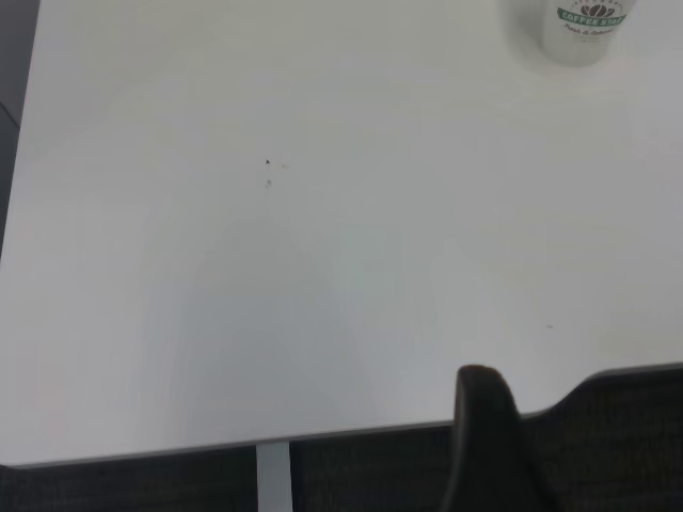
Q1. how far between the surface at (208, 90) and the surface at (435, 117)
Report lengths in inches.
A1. 8.4

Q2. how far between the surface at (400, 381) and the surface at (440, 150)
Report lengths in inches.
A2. 8.3

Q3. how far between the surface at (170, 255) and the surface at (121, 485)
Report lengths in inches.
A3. 37.5

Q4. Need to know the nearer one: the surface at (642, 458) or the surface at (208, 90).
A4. surface at (208, 90)

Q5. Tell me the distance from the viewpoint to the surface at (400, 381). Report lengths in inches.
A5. 19.4

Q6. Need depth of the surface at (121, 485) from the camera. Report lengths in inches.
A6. 52.1

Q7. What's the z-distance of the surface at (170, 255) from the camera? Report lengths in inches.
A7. 21.4

